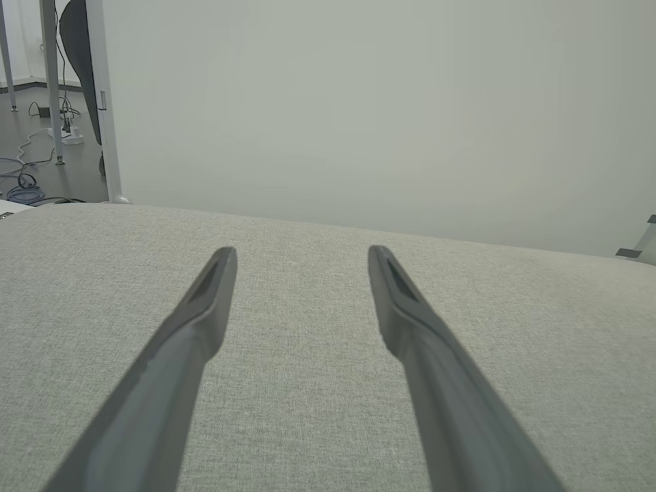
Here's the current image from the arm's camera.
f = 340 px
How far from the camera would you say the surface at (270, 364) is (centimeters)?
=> 24.8 cm
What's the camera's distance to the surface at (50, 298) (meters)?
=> 0.256 m
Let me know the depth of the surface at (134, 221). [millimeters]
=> 389 mm
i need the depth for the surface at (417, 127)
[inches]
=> 25.2 in
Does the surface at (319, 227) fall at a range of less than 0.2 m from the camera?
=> no
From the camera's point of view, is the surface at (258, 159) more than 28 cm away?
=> yes
